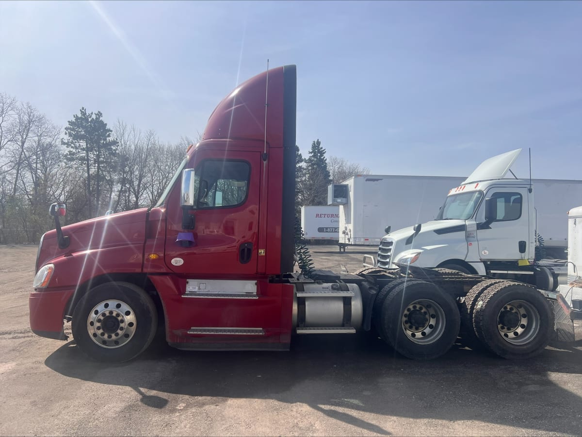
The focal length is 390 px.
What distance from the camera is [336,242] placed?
32812 mm

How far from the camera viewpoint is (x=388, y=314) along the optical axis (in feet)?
17.9

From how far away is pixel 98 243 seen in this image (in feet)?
17.1

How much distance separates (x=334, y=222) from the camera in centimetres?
3083

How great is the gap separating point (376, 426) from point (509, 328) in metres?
3.17

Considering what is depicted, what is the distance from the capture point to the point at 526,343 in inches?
220

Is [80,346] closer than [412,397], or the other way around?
[412,397]

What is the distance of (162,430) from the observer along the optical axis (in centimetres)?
351

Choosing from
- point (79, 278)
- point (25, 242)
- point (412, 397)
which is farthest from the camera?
point (25, 242)

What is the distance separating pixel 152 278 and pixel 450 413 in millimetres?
3747

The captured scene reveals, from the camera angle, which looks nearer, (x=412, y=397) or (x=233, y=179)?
(x=412, y=397)

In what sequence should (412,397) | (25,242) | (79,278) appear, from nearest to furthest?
(412,397) < (79,278) < (25,242)

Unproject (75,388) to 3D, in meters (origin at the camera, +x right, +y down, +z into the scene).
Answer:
(-2.41, 1.90, 4.38)

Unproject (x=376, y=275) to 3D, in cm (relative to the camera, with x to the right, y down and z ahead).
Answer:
(136, 91, 625)

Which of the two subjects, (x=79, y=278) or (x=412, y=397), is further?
(x=79, y=278)

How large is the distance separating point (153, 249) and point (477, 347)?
5.07 m

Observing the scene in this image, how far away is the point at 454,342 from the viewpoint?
5527 mm

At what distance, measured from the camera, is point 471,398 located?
167 inches

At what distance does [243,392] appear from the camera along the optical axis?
4.38 meters

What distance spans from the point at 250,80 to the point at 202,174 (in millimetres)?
1513

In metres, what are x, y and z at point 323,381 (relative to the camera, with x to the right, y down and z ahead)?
(0.39, 1.95, 4.71)

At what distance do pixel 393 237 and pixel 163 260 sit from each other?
222 inches

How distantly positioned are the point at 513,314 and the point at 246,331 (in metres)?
3.86
